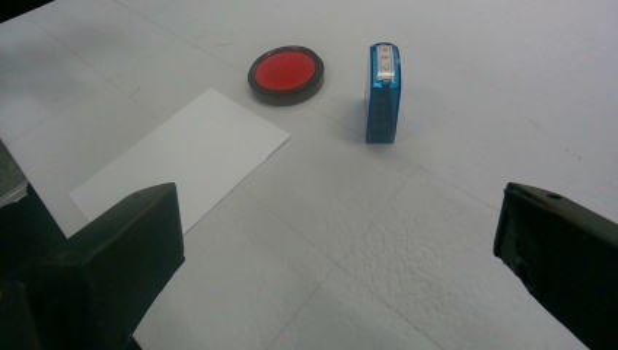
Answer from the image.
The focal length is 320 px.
1. The small blue rectangular plastic stamp — depth? It may not be in the frame, in which case answer absent.
0.201 m
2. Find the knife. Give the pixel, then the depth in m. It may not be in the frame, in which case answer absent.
absent
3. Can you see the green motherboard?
No
4. Which is the far one, the spot at pixel [544, 232] or the spot at pixel [283, 213]?
The spot at pixel [283, 213]
